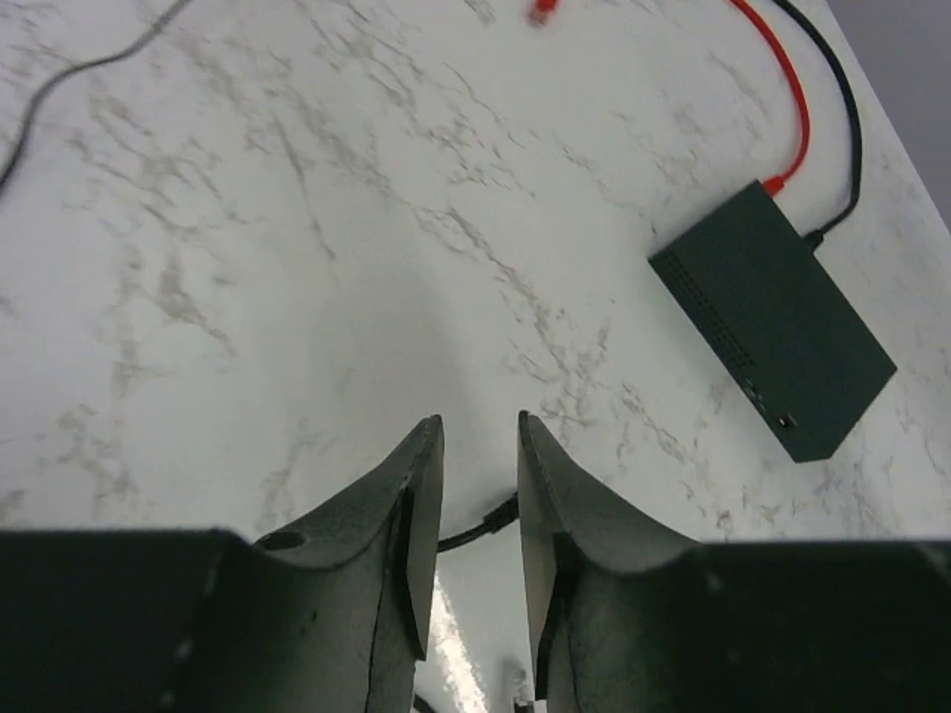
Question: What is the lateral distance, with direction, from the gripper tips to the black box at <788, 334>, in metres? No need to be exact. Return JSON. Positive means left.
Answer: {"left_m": -0.19}

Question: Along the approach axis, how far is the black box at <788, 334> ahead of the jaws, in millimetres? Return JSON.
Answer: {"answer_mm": 156}

